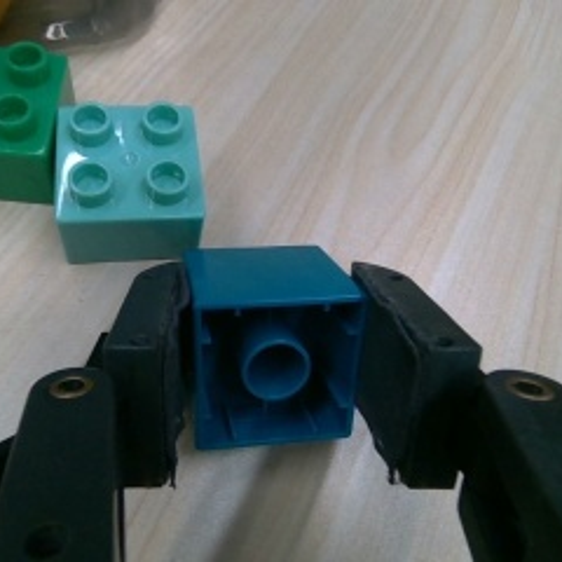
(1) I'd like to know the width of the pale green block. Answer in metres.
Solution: The pale green block is approximately 0.032 m in width.
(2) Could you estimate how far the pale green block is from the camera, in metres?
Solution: From the viewpoint of this photo, the pale green block is 0.112 m away.
